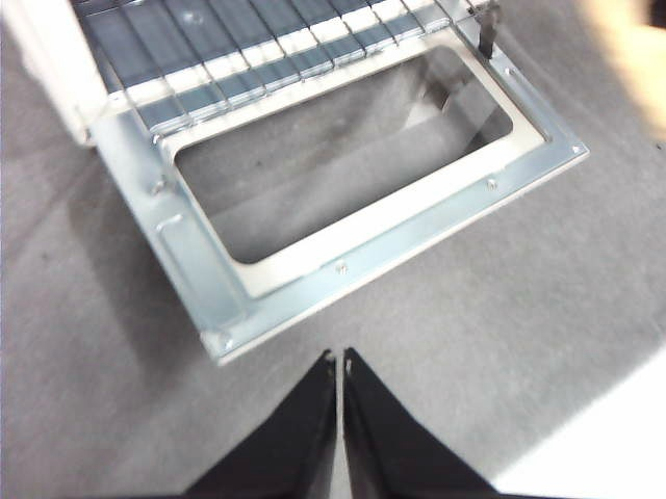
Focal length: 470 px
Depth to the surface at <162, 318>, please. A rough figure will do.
I'd say 0.29 m.
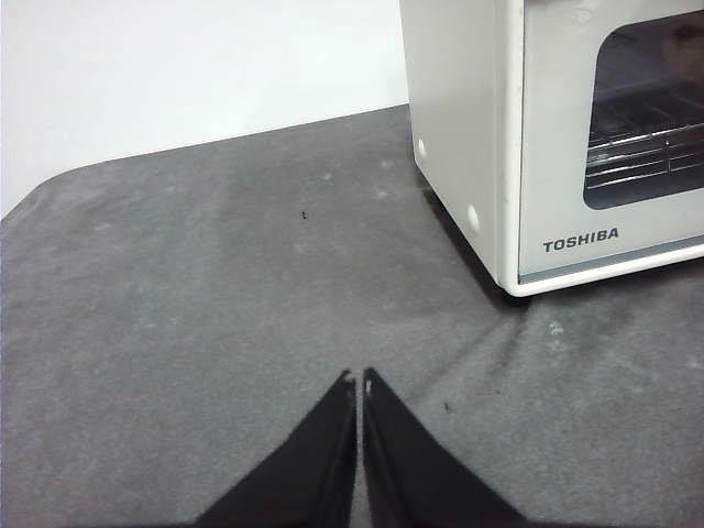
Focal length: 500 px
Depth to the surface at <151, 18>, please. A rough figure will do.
I'd say 0.61 m.
